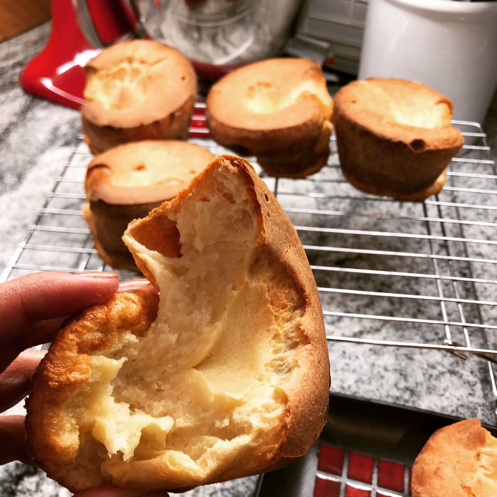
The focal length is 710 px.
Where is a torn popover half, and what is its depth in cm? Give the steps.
Position in the image: (189, 352)
Edge pixels: (78, 491), (286, 218)
Size in pixels = √((286 - 78)² + (491 - 218)²) = 343 px
Physical size ≈ 10.0 cm
Depth = focal length × physical size / size in pixels = 710 × 10.0 / 343 = 20.7 cm
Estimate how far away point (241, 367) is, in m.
0.212
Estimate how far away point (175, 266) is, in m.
0.218
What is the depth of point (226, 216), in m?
0.212
